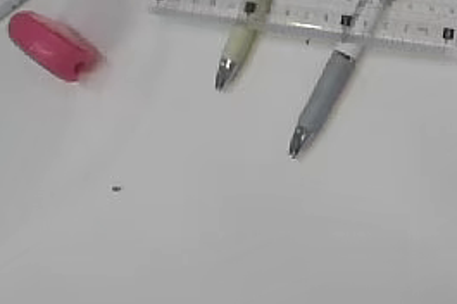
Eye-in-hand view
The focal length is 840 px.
estimated 3D distance, the ruler at pixel 314,4 to the pink sharpener at pixel 52,45 - 132 mm
real length of the pink sharpener at pixel 52,45 - 47 mm
the pink sharpener at pixel 52,45 range from camera - 423 mm
